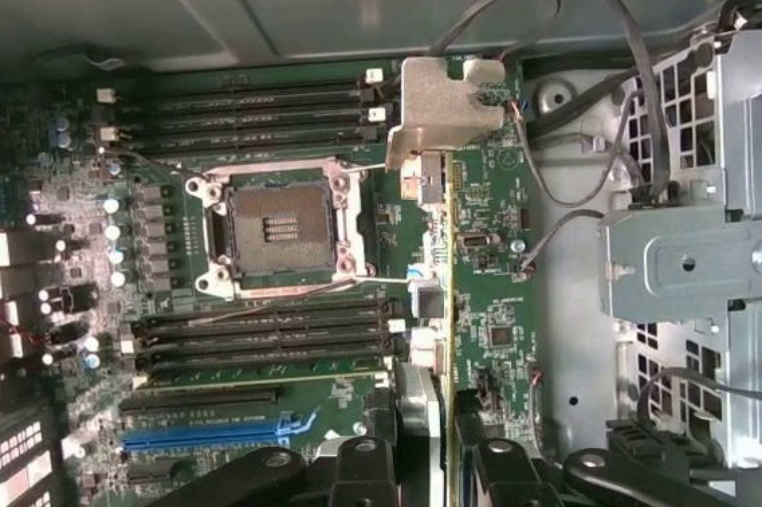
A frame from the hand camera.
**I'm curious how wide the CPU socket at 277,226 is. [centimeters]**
8.6 centimeters

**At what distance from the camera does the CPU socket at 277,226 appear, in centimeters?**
29.9 centimeters

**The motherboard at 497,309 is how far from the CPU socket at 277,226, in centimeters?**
13.5 centimeters

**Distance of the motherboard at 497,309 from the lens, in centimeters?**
30.8 centimeters

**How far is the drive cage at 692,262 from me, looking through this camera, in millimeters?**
229 millimeters

